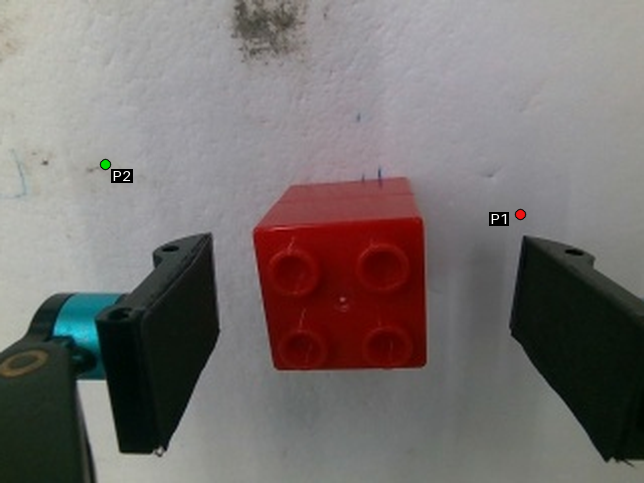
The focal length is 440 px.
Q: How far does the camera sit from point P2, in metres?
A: 0.120 m.
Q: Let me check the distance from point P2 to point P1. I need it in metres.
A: 0.111 m.
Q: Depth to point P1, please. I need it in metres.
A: 0.110 m.
